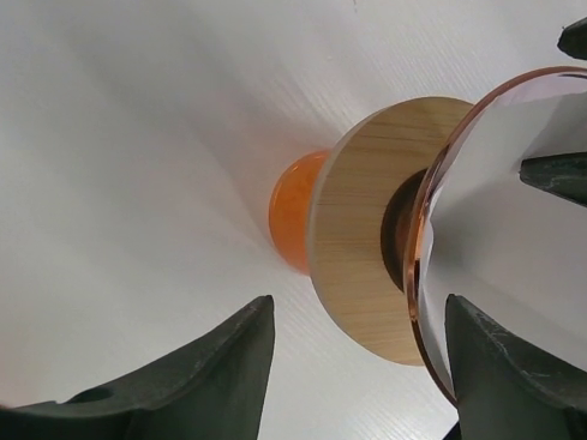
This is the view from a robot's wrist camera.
**Tell me how much farther the gripper must advance to line up with the round wooden collar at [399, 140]. (in cm) Digits only.**
8

**Is the round wooden collar located at the right of the gripper, in this picture? Yes or no?**
yes

